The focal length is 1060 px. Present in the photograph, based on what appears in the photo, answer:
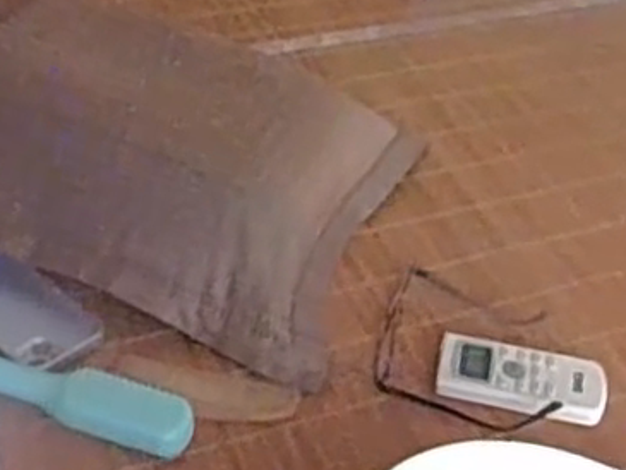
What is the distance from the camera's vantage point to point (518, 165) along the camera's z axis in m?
1.056

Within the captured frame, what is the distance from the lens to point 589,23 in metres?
1.349

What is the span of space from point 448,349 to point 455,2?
670mm

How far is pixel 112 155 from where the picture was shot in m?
0.876

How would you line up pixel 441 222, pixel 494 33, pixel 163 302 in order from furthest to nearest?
1. pixel 494 33
2. pixel 441 222
3. pixel 163 302

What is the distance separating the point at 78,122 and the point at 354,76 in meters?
0.382

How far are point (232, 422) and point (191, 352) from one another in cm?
6.7

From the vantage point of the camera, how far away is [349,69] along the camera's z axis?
3.896ft

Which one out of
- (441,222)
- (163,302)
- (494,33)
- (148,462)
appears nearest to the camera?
(148,462)

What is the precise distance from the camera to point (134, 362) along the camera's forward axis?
0.790 m

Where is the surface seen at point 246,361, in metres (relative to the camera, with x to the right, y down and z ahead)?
(-0.051, 0.095, 0.799)

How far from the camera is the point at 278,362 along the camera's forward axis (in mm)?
798

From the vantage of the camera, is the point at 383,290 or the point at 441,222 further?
the point at 441,222

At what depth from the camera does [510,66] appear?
1.232m

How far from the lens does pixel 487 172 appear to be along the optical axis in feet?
3.400

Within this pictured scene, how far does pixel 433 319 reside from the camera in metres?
0.852

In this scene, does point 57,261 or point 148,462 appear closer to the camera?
point 148,462

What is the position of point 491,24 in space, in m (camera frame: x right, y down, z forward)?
(0.223, -0.263, 1.319)

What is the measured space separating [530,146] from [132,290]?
0.476 m

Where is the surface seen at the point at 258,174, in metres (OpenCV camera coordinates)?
(-0.045, -0.050, 0.873)

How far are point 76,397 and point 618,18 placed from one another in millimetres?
935

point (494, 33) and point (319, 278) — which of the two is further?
point (494, 33)

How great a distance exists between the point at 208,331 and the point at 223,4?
23.94 inches
